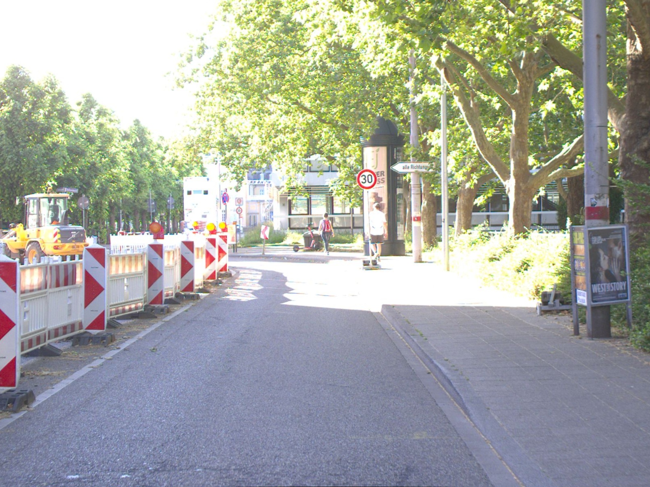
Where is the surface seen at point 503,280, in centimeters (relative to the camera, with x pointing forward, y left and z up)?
(2872, -367, -75)

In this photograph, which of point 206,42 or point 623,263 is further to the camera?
point 206,42

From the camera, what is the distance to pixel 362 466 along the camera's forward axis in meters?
8.79

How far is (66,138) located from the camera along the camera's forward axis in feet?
230

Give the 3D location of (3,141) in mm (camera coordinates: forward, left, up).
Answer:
(68832, 15878, 5017)

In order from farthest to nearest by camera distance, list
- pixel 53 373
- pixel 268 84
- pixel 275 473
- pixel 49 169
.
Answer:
pixel 49 169 > pixel 268 84 > pixel 53 373 > pixel 275 473

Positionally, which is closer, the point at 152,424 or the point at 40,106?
the point at 152,424

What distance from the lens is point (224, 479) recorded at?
27.8 feet

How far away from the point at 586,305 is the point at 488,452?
22.7 ft

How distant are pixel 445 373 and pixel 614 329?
2705 millimetres

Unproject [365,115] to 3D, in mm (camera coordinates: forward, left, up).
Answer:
(44381, -1299, 4077)

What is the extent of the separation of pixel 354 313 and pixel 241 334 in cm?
498

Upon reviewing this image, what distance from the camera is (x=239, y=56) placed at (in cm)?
4876

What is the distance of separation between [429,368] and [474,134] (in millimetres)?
25280

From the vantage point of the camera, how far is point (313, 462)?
8998mm

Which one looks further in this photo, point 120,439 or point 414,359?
point 414,359

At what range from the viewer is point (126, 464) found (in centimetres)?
889

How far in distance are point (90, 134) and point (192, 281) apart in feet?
169

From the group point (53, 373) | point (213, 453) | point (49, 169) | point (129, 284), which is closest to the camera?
point (213, 453)

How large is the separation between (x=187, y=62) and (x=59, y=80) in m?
19.7

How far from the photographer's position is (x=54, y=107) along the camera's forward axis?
70.7 m

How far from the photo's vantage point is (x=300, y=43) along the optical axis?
156ft

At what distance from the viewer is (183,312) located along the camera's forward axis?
2354 centimetres
